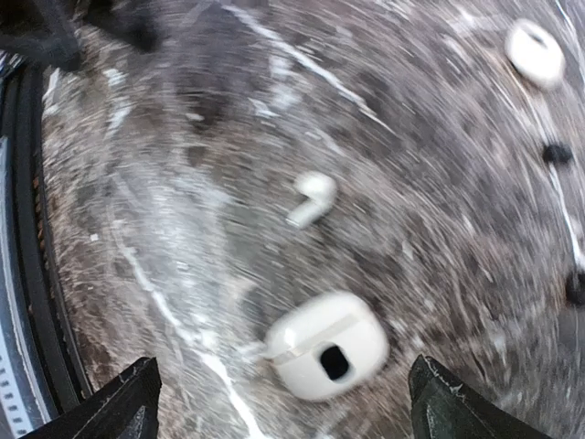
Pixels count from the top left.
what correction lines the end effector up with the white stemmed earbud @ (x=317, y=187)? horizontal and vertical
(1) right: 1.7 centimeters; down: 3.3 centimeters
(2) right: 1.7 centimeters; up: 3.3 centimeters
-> 2
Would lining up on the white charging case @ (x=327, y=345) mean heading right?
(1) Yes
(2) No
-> 1
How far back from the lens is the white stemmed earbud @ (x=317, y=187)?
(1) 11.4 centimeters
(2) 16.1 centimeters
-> 2
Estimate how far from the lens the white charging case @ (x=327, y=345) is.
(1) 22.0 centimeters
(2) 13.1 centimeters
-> 2
